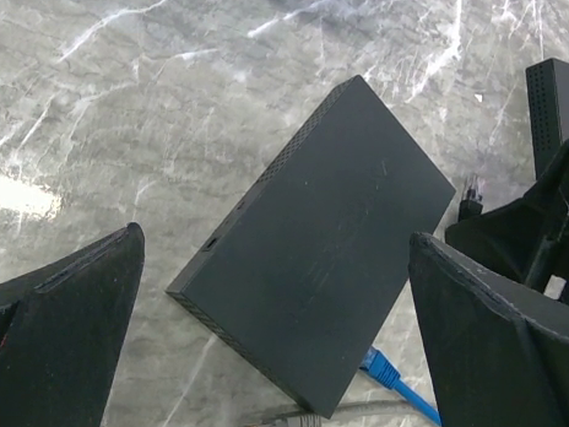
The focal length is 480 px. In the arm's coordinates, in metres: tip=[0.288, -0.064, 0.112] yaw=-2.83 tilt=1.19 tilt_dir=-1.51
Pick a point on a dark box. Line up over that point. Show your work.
Dark box: pixel (297, 281)
Spot straight below the gripper: (174, 260)
Error right in the picture ≈ 0.055 m
Error up in the picture ≈ -0.009 m
Picture right, in the arm's axes = (cos(yaw), sin(yaw)) = (cos(-2.83), sin(-2.83)) = (-0.952, -0.307)
Picture up, in the arm's axes = (-sin(yaw), cos(yaw)) = (0.307, -0.952)
Move = error right × picture right + error up × picture up = 0.055 × (-0.952, -0.307) + (-0.009) × (0.307, -0.952) = (-0.055, -0.008) m
Goal = tip + move = (0.288, -0.064) + (-0.055, -0.008) = (0.233, -0.072) m
Length of the move = √((-0.055)² + (-0.008)²) = 0.056 m
Lined up already (within 0.02 m)? 0.056 ≥ 0.02, so no
